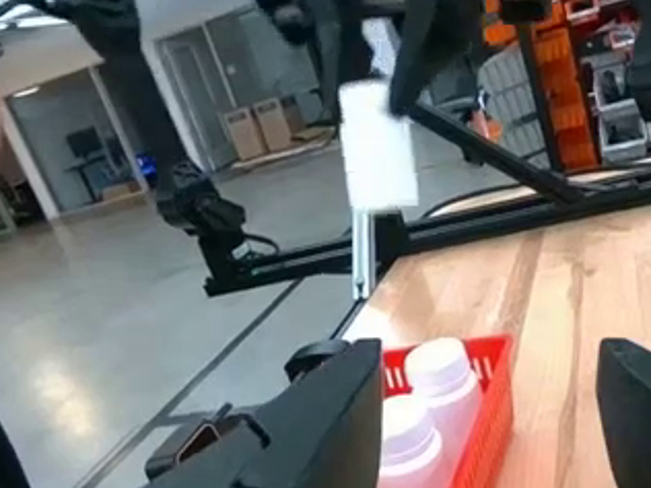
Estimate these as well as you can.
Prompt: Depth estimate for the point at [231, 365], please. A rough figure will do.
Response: 284 cm

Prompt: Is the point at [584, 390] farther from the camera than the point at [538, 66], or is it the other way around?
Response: The point at [538, 66]

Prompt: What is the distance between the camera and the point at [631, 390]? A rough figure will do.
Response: 8 cm

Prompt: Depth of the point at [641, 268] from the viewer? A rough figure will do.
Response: 55 cm

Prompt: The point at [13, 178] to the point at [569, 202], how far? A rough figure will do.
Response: 520 cm

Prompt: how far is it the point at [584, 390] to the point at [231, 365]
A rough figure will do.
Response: 251 cm

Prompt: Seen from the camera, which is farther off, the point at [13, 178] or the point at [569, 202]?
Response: The point at [13, 178]

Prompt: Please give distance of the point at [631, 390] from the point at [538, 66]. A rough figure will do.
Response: 248 cm

